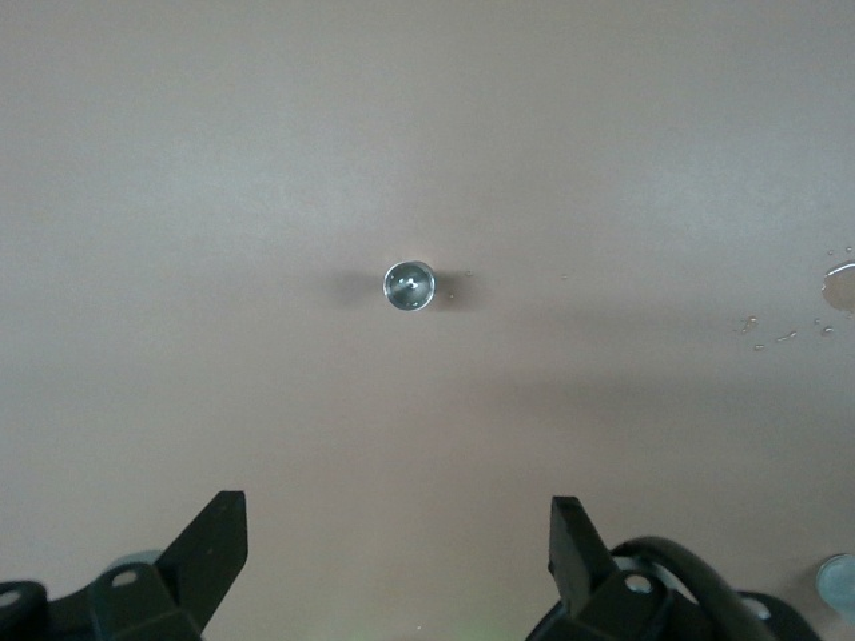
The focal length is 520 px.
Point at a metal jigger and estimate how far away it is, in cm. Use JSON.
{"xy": [410, 285], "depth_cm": 51.2}
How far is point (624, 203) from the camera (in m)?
0.589
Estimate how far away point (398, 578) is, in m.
0.666
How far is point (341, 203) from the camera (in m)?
0.595
